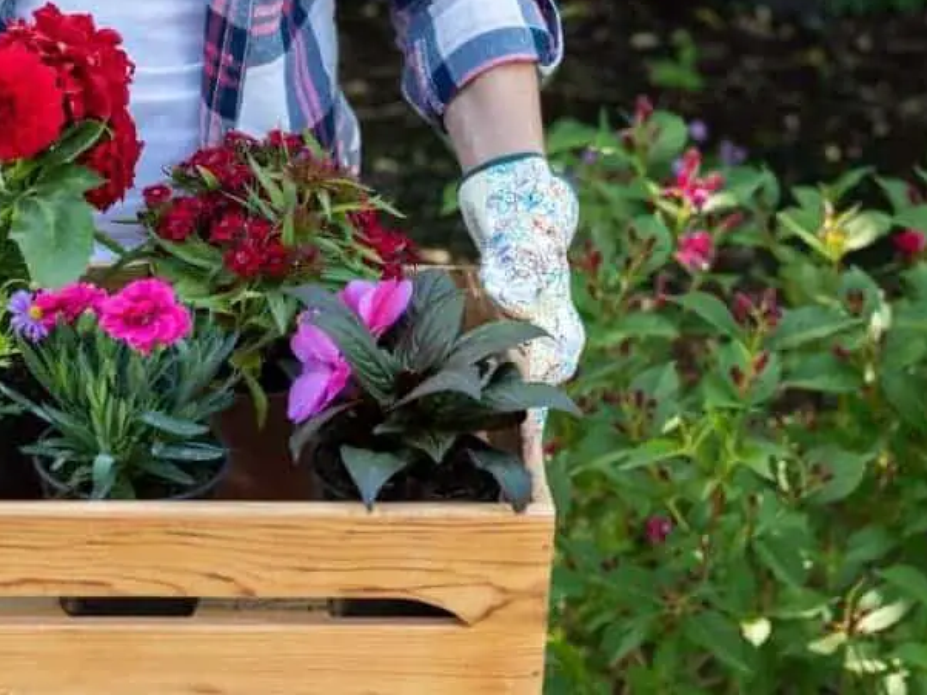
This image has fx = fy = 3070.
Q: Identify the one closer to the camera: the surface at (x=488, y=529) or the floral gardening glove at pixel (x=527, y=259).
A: the surface at (x=488, y=529)
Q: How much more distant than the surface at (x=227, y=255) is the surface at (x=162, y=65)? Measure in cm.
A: ~24 centimetres
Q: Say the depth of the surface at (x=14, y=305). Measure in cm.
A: ~141 centimetres
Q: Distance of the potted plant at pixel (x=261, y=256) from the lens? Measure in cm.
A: ~145 centimetres
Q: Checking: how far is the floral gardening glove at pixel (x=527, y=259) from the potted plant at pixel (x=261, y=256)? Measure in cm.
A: ~17 centimetres
